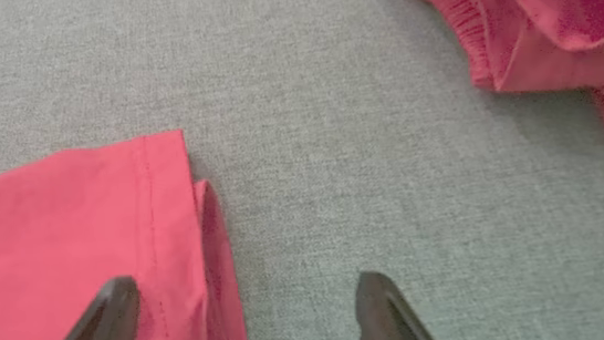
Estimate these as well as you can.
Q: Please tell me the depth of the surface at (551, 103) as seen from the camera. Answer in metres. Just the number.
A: 0.196
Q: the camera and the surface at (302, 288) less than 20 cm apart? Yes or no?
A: Yes
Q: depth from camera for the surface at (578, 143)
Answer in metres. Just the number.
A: 0.184
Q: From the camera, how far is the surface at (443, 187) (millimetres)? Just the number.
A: 175
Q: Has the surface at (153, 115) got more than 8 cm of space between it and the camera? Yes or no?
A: Yes
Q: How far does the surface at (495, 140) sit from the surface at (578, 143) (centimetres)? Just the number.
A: 2.5
